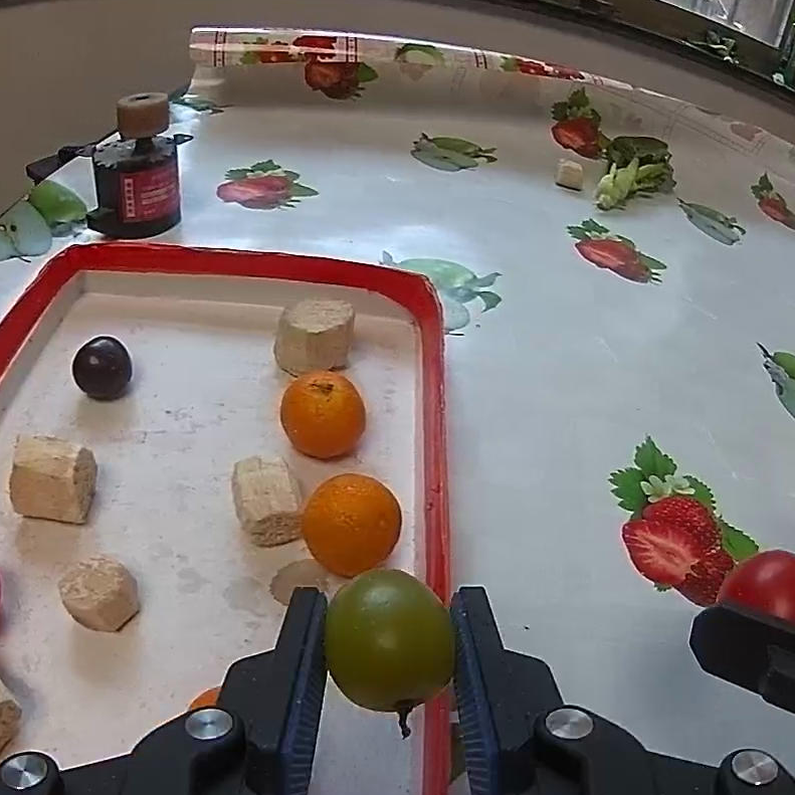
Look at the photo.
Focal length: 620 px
Who's farther from the camera here, the red label or the green fruit at column 386, row 632? Use a full sentence. Comparing the green fruit at column 386, row 632 and the red label, the more distant object is the red label.
What width must the gripper clear to close on the green fruit at column 386, row 632? Use a full sentence. A grasp on the green fruit at column 386, row 632 requires a jaw opening of about 0.027 metres.
What distance separates the green fruit at column 386, row 632 from the red label at column 152, row 192? Use a full sentence. The straight-line distance between the green fruit at column 386, row 632 and the red label at column 152, row 192 is 0.346 metres.
